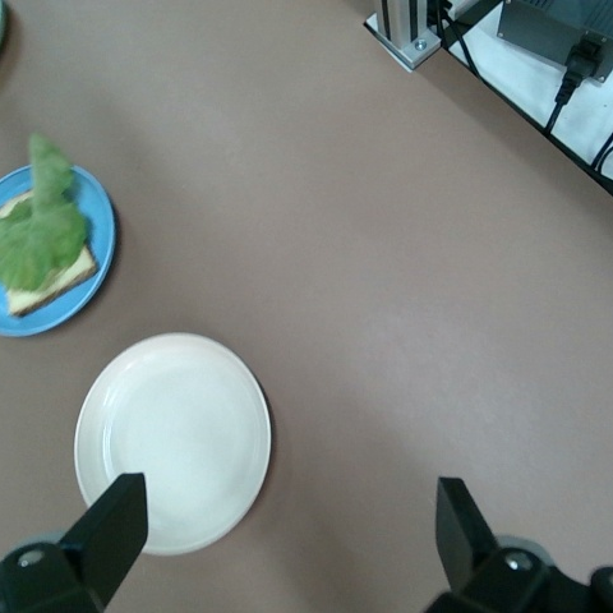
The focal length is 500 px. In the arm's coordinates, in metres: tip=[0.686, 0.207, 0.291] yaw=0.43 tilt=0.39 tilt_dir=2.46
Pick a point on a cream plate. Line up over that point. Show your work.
Cream plate: at (173, 441)
Spot straight below the gripper: (374, 448)
Error right in the picture ≈ -0.196 m
Error up in the picture ≈ 0.007 m
Picture right, in the arm's axes = (cos(yaw), sin(yaw)) = (cos(0.43), sin(0.43)) = (0.909, 0.417)
Picture up, in the arm's axes = (-sin(yaw), cos(yaw)) = (-0.417, 0.909)
Move = error right × picture right + error up × picture up = -0.196 × (0.909, 0.417) + 0.007 × (-0.417, 0.909) = (-0.181, -0.075) m
Goal = tip + move = (0.686, 0.207) + (-0.181, -0.075) = (0.505, 0.132) m
Distance to move = √((-0.181)² + (-0.075)²) = 0.196 m
Already lined up (within 0.02 m)? 0.196 ≥ 0.02, so no
